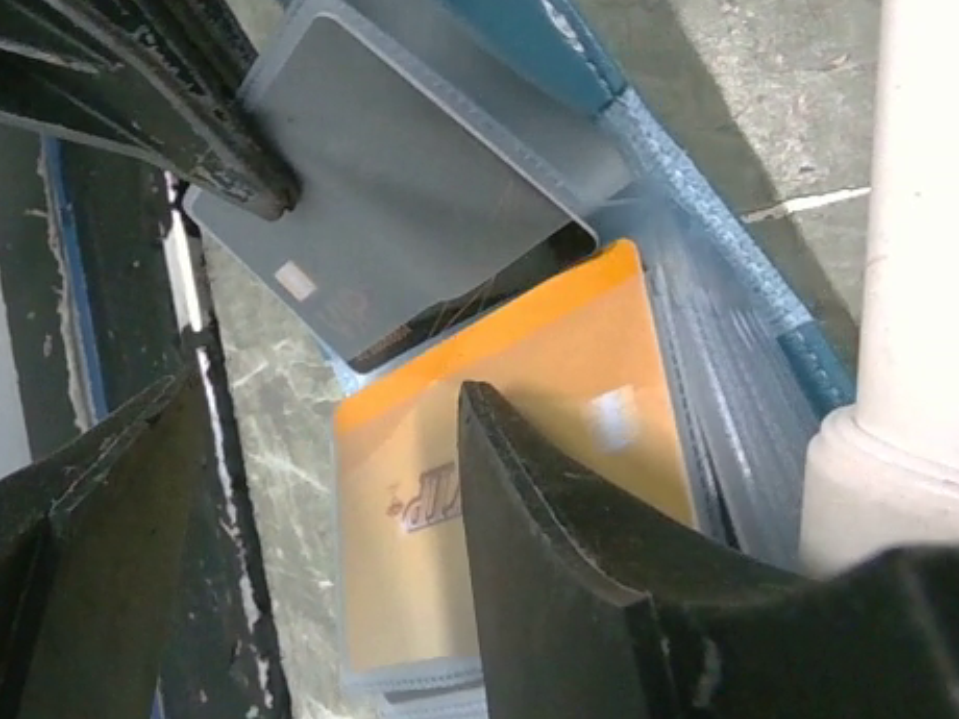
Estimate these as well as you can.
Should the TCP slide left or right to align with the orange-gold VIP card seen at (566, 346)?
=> Right
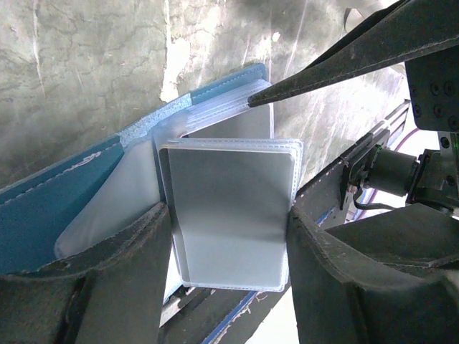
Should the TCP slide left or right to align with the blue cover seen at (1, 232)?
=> Left
